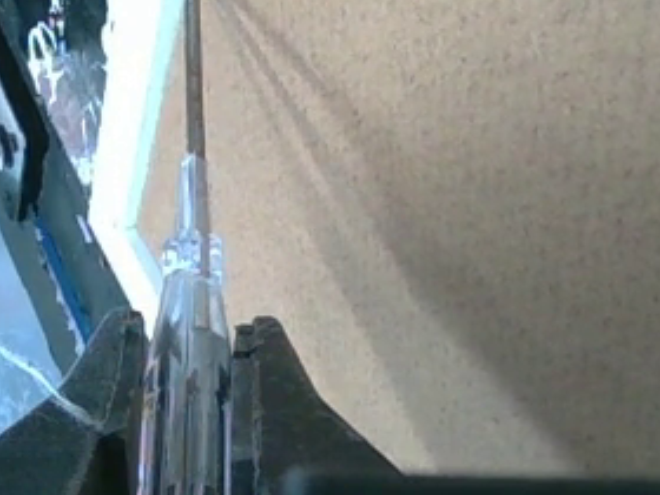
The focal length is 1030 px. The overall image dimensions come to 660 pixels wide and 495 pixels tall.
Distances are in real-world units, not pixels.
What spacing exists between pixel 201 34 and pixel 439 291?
74mm

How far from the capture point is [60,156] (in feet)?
1.26

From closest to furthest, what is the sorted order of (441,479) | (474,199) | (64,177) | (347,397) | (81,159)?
1. (441,479)
2. (474,199)
3. (347,397)
4. (81,159)
5. (64,177)

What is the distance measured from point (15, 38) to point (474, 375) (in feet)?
0.93

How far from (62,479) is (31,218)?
0.36 m

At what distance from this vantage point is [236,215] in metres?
0.21

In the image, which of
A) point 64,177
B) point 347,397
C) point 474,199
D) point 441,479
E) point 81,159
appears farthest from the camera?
point 64,177

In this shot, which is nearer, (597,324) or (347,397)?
(597,324)

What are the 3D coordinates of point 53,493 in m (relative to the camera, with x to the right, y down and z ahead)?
(-0.022, 0.019, 0.079)

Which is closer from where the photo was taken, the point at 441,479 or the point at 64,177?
the point at 441,479

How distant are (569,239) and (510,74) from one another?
0.071 feet

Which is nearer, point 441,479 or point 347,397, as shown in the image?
point 441,479

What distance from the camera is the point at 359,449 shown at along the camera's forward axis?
9.2 cm

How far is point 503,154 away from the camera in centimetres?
13.4

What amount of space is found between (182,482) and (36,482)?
0.097 ft

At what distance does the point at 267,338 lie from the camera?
0.416 feet

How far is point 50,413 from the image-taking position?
9.9cm

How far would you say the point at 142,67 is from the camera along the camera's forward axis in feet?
0.70

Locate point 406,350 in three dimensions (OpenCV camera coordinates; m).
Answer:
(0.012, 0.016, 0.168)

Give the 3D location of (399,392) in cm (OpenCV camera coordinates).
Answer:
(1.1, 2.4, 17.3)

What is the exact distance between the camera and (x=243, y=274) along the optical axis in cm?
21.1

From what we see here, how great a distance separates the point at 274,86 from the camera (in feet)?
0.58

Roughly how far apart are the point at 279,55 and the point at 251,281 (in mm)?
54
